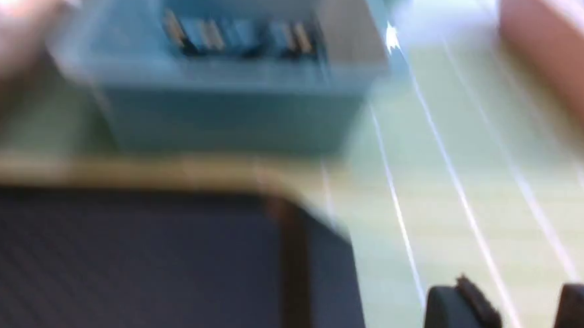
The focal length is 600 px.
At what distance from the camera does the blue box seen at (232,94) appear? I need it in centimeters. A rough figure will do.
36 cm.
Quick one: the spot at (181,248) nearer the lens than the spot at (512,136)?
Yep.
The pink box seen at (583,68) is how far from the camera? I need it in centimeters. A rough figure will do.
43 cm.
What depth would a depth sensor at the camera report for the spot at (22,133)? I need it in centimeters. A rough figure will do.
40 cm.
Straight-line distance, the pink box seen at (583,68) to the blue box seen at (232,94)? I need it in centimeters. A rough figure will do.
25 cm.
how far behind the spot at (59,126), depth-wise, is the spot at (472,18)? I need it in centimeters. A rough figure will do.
16 cm.
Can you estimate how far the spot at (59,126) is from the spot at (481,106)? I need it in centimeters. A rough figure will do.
30 cm.
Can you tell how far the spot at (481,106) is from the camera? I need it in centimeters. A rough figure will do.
45 cm.
